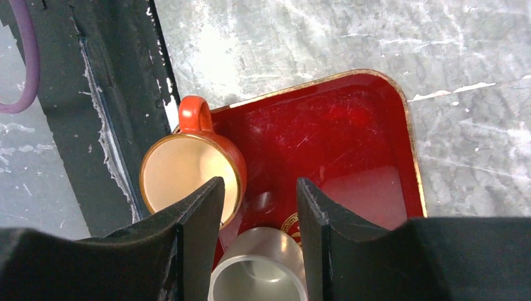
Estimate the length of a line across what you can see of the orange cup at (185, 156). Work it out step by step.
True span ≈ 5.8 cm
Opposite edges: (150, 149), (246, 170)
Apparent span = √((246 − 150)² + (170 − 149)²) = 98 px
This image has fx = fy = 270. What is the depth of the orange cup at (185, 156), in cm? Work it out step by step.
Depth = focal length × true span ÷ apparent span = 270 × 5.8 ÷ 98 = 16.0 cm
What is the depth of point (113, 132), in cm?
22.3
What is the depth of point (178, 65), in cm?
20.6
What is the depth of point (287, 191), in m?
0.213
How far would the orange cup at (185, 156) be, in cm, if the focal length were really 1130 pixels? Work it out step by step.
Depth = focal length × true span ÷ apparent span = 1130 × 5.8 ÷ 98 = 66.9 cm
